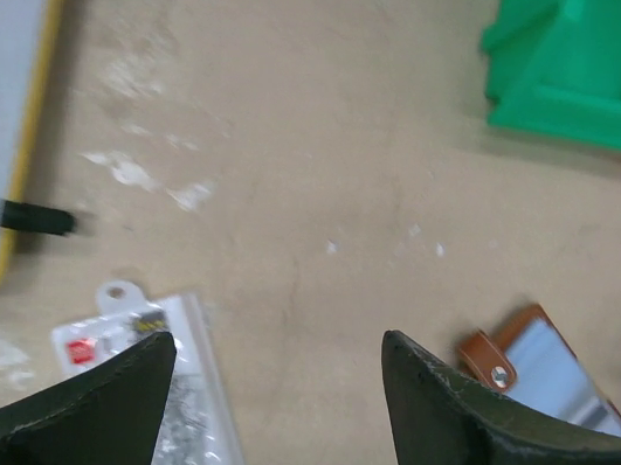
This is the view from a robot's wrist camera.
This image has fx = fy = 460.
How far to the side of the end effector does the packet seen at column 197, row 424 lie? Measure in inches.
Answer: 2.1 in to the left.
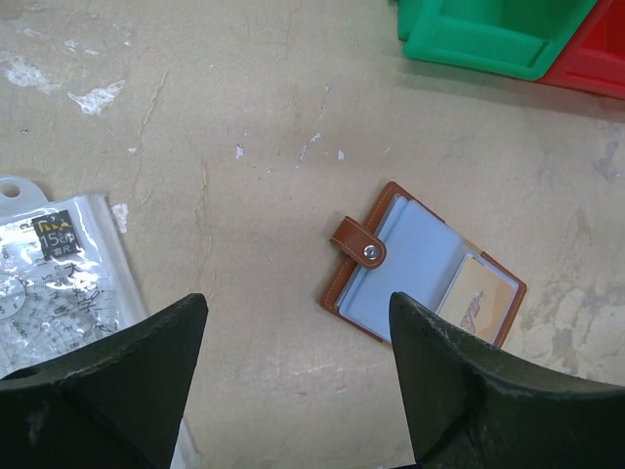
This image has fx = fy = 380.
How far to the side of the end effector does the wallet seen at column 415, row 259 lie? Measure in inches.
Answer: 3.1 in to the right.
